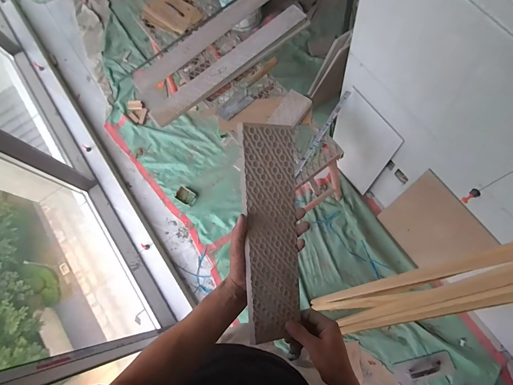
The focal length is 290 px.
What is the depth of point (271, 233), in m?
0.530
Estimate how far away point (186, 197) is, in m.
1.770
